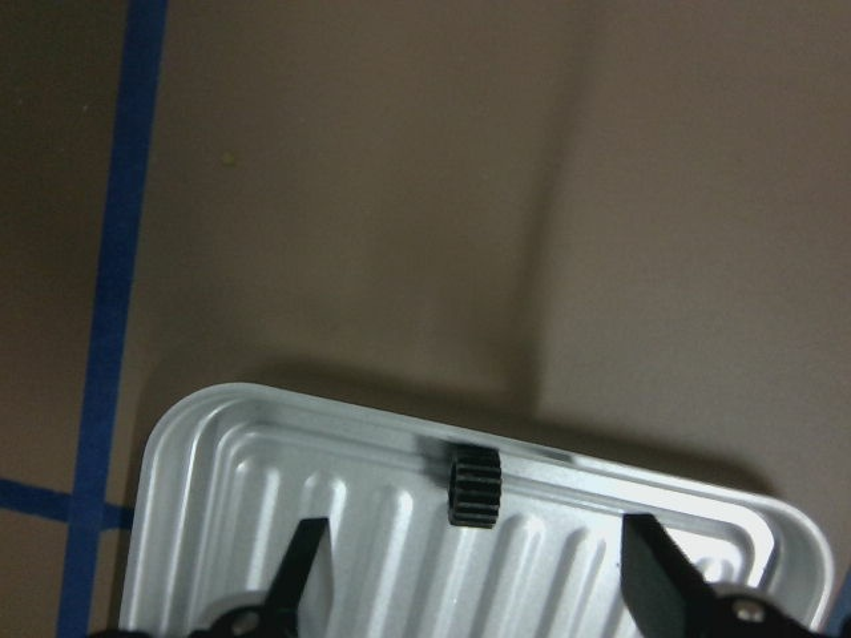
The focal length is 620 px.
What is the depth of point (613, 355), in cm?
17.7
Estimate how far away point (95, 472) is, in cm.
18.5
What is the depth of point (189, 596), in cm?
19.1
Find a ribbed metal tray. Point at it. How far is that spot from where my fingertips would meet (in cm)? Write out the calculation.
Where the fingertips would meet: at (473, 541), depth: about 16.0 cm
Ribbed metal tray: at (246, 459), depth: about 18.2 cm
Ahead = object depth - fingertip depth = 18.2 - 16.0 = 2.2 cm
Right of the fingertips: about -6.5 cm
Down from the fingertips: about -1.6 cm
Straight-line distance = sqrt(ahead^2 + right^2 + down^2) = sqrt(2.2^2 + (-6.5)^2 + (-1.6)^2) = 7.0 cm
